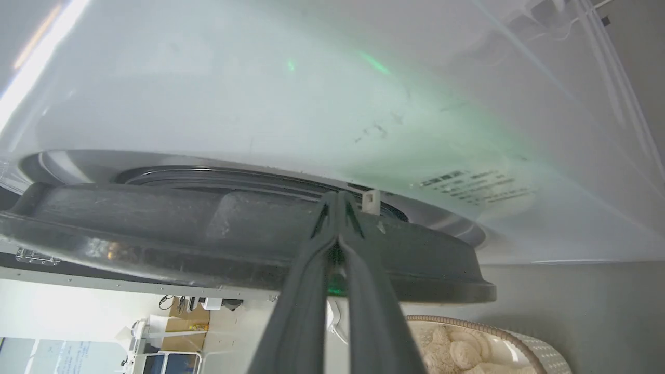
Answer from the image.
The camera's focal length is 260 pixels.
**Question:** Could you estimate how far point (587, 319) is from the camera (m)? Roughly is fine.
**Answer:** 0.39

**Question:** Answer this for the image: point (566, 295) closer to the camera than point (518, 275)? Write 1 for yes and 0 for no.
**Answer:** 1

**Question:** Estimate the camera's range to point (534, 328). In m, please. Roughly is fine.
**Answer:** 0.44

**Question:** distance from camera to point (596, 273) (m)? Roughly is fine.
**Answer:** 0.40

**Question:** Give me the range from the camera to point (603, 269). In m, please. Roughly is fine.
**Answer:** 0.39

